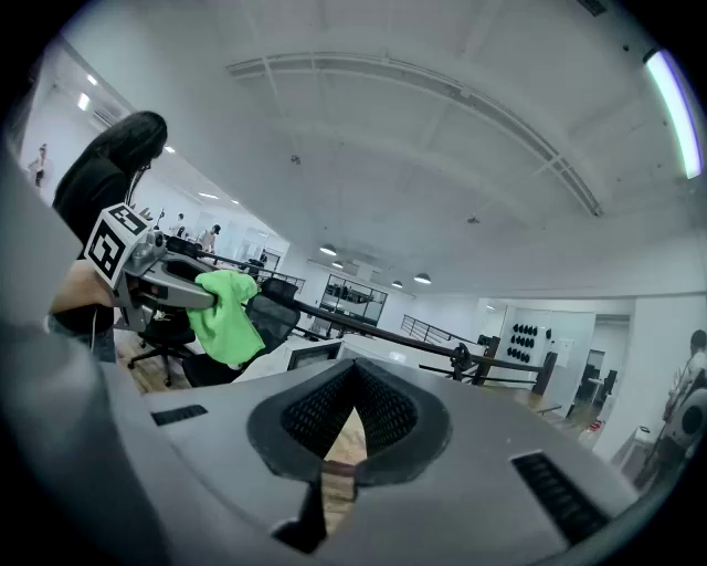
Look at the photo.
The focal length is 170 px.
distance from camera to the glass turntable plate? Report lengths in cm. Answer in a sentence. I can't spot any glass turntable plate.
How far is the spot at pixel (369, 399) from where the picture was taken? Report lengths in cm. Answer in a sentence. The depth of the spot at pixel (369, 399) is 8.3 cm.
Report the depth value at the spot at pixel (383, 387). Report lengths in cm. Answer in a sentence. From the viewpoint of this photo, the spot at pixel (383, 387) is 7.4 cm away.
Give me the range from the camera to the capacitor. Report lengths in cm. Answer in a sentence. I'd need a view that shows the capacitor, and this one doesn't.
